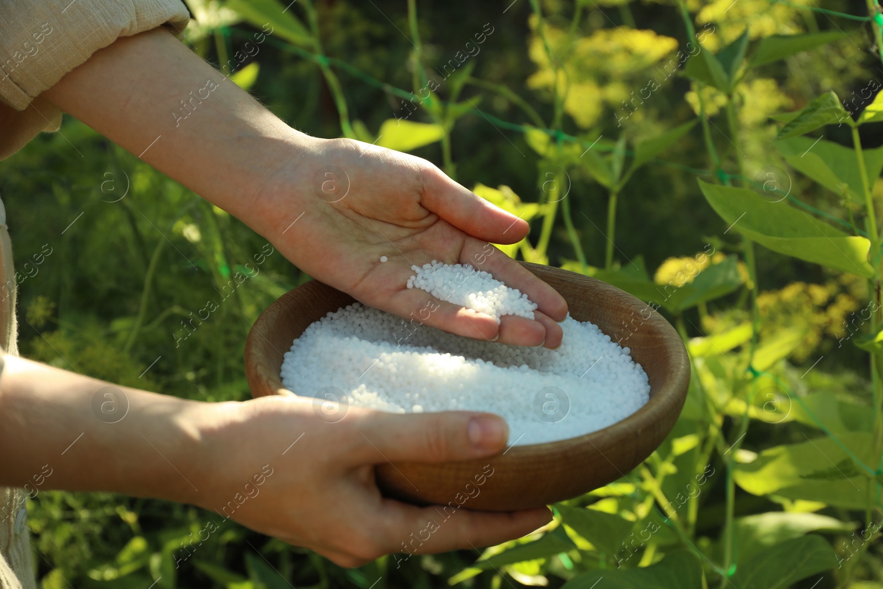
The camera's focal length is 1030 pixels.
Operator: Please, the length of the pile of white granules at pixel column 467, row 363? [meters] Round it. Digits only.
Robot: 0.22
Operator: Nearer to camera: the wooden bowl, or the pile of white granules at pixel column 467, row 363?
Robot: wooden bowl
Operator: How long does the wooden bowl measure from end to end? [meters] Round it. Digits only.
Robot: 0.23
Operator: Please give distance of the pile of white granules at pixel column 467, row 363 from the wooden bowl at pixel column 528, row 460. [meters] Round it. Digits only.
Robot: 0.12
